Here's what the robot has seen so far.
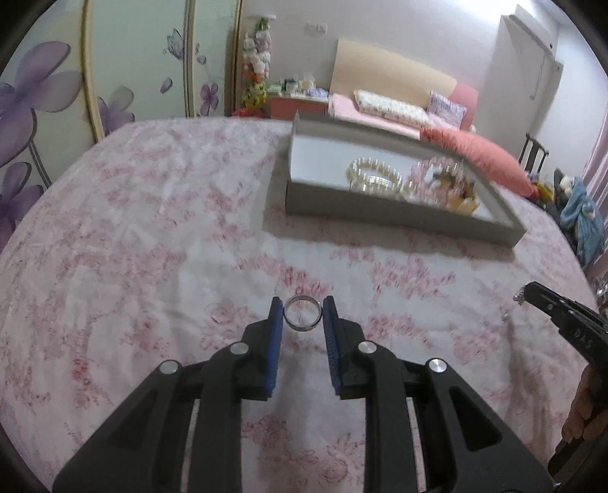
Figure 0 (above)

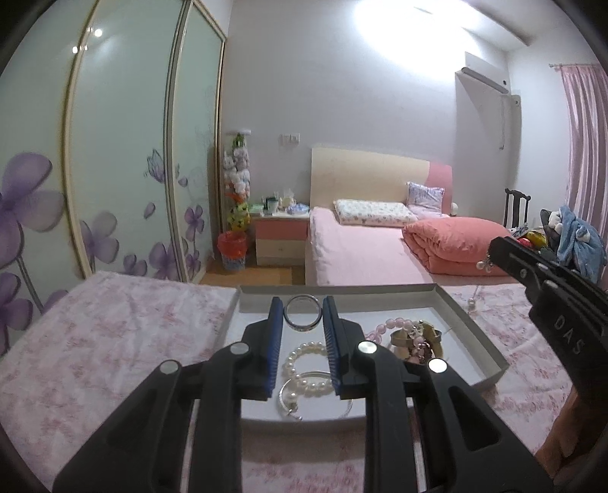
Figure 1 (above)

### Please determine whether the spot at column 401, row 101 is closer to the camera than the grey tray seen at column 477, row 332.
no

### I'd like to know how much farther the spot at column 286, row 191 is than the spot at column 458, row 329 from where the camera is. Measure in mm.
1835 mm

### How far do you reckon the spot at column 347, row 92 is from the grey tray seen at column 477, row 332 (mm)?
2192 mm

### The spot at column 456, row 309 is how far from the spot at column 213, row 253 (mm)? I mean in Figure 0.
197 mm

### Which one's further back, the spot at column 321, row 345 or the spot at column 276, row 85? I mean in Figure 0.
the spot at column 276, row 85

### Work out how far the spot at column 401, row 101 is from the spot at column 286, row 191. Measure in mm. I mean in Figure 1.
1465 mm

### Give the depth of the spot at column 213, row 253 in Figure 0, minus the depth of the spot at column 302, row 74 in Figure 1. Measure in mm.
-1553 mm

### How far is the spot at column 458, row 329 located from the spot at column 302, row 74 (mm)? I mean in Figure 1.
2261 mm

